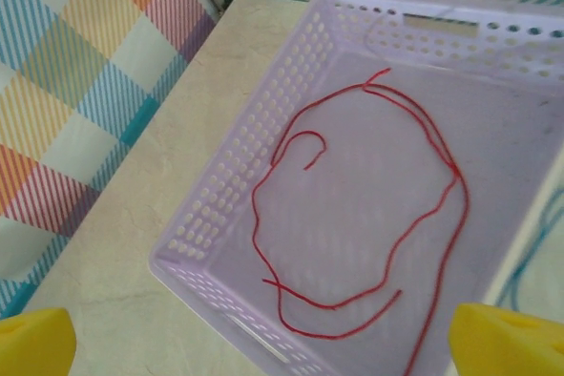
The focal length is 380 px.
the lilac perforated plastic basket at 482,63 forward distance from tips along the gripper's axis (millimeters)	297
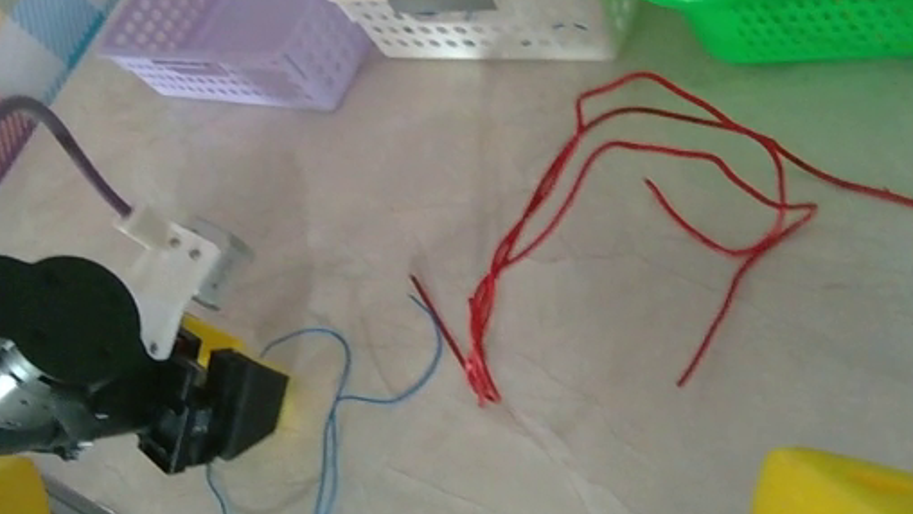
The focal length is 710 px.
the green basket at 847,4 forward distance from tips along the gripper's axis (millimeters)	273
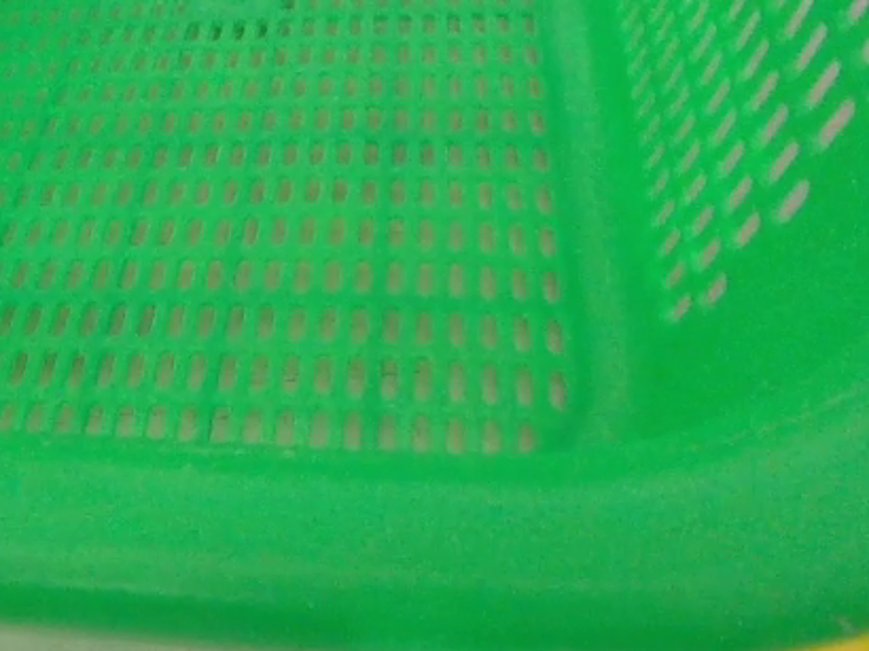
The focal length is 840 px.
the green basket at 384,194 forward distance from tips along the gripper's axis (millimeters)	116
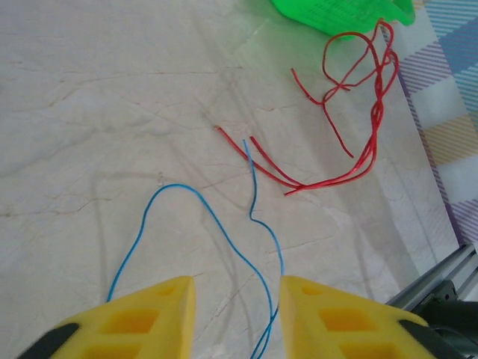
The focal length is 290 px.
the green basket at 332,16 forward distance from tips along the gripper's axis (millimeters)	374
